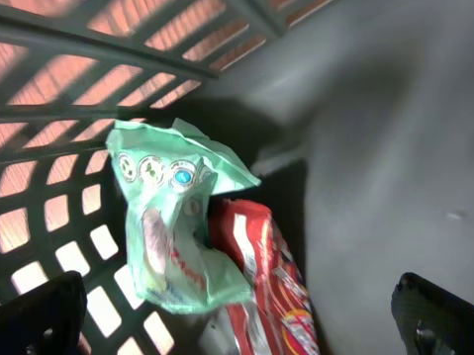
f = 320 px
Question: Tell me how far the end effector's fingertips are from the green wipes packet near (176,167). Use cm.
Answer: 6.2

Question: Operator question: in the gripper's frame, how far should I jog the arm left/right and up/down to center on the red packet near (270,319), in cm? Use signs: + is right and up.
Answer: 2.0, -7.8

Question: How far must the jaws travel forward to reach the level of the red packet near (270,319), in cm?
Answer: 5.5

